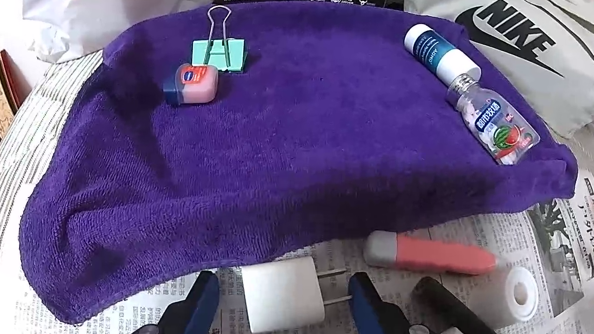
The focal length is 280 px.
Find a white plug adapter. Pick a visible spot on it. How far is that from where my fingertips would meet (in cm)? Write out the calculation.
Where the fingertips would meet: at (283, 279), depth: about 13.1 cm
White plug adapter: at (283, 295), depth: about 10.3 cm
Ahead = object depth - fingertip depth = 10.3 - 13.1 = -2.8 cm
Right of the fingertips: about 0.0 cm
Down from the fingertips: about -0.1 cm
Straight-line distance = sqrt(ahead^2 + right^2 + down^2) = sqrt((-2.8)^2 + 0.0^2 + (-0.1)^2) = 2.8 cm
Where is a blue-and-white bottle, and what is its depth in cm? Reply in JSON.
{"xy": [440, 54], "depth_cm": 18.8}
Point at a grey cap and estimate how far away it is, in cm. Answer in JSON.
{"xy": [381, 249], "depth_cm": 12.3}
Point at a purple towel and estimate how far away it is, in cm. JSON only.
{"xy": [288, 145], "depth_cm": 15.8}
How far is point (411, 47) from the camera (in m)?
0.214
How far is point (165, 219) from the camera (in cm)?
9.8
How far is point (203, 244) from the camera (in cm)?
11.2
